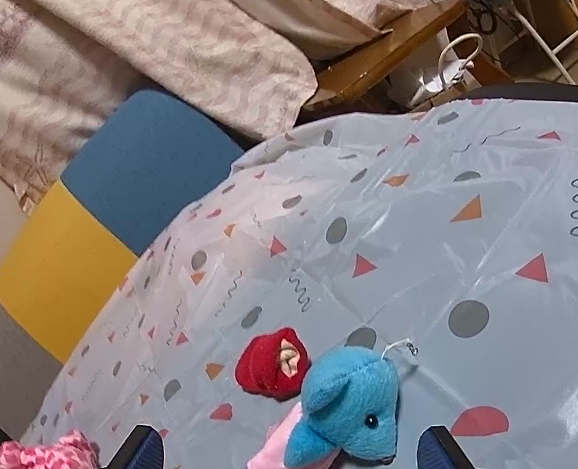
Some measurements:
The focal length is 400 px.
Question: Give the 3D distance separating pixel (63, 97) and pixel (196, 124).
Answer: roughly 432 mm

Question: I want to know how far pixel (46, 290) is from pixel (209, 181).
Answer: roughly 510 mm

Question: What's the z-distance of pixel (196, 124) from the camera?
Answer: roughly 950 mm

